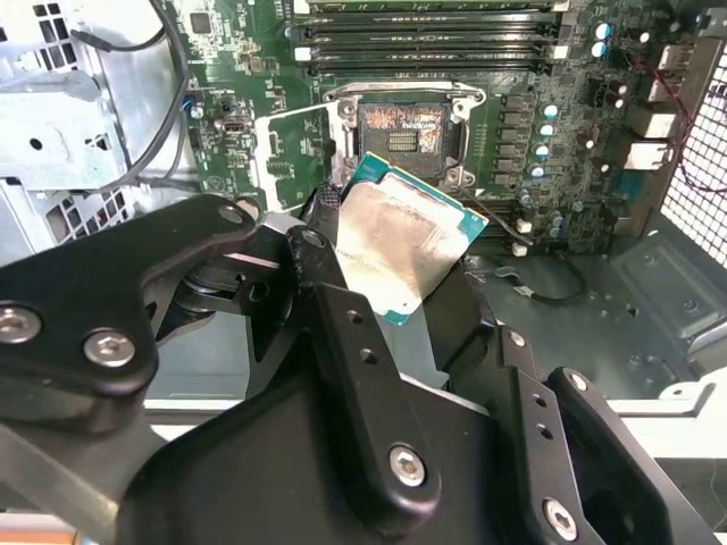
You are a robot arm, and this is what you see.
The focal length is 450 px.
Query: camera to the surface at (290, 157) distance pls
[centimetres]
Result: Roughly 30.9 centimetres.
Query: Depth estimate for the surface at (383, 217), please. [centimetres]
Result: I'd say 13.7 centimetres.
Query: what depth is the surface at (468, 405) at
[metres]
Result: 0.093 metres or so.
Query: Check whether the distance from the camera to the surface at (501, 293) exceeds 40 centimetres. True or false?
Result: False.
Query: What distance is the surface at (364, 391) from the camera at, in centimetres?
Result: Its depth is about 7.0 centimetres.
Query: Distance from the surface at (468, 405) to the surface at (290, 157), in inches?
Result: Approximately 9.9 inches.
